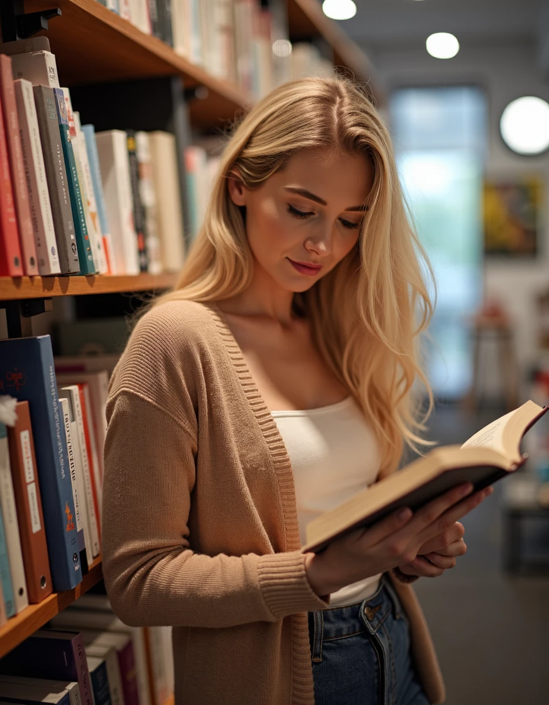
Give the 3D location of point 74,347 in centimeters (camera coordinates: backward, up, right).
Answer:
(-145, 1, -44)

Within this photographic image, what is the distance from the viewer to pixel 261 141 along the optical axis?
117 cm

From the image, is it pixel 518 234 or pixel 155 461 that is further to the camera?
pixel 518 234

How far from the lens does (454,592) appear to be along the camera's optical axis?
10.3 ft

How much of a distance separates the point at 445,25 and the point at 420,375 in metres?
5.43

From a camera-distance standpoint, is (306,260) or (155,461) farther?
(306,260)

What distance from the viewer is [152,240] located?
141 cm

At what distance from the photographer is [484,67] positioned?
6.49m

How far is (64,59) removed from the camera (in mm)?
1258

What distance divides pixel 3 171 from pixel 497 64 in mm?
6626

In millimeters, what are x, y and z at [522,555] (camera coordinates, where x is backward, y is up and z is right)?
(-3398, -1038, 1269)

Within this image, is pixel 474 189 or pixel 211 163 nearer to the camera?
pixel 211 163

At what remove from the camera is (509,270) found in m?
6.69

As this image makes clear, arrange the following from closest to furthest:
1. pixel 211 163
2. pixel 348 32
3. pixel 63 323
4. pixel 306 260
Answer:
1. pixel 306 260
2. pixel 63 323
3. pixel 211 163
4. pixel 348 32

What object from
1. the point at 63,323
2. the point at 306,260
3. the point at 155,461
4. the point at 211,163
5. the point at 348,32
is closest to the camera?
the point at 155,461

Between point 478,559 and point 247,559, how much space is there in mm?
2805

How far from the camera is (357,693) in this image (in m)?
1.14

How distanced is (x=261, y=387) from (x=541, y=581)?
102 inches

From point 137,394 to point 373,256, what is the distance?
0.51 m

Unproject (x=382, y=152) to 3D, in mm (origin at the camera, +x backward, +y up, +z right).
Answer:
(-1170, 353, 190)

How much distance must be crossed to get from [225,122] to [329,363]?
1.05 metres

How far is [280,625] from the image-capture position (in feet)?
3.48

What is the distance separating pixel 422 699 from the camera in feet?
4.32
